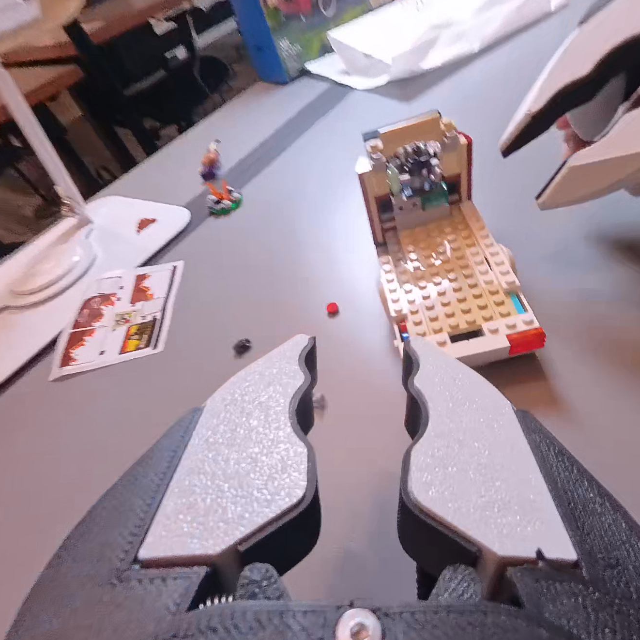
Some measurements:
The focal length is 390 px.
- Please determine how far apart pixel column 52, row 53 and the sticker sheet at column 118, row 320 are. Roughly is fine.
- 1602mm
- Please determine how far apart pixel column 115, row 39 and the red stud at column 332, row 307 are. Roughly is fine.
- 1785mm
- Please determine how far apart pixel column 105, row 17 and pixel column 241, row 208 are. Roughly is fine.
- 1662mm
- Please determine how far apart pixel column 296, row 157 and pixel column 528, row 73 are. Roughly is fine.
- 239mm
